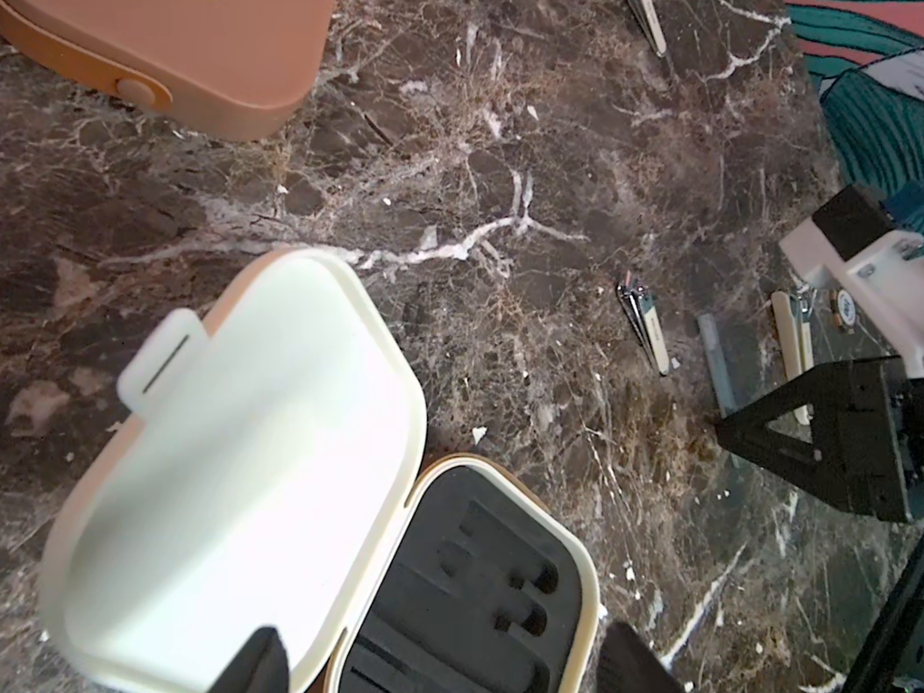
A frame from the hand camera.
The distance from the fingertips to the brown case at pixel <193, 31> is 18.7 cm.
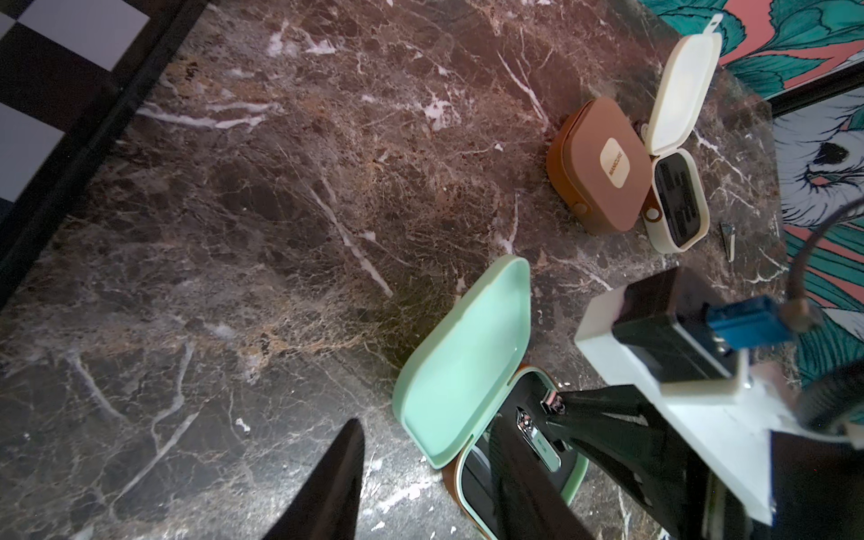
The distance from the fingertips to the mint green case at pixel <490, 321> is 8.7 cm.
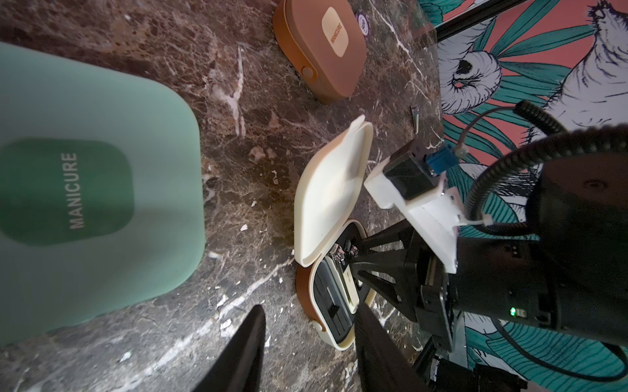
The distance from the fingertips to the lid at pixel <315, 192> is 6.9 cm.
